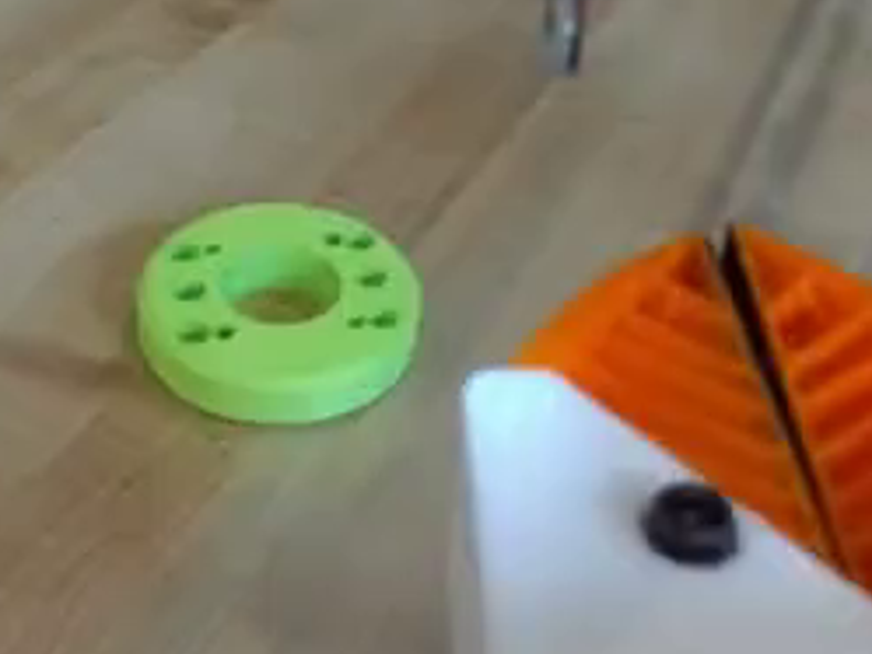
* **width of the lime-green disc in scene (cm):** 8.5
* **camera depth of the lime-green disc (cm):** 41.6
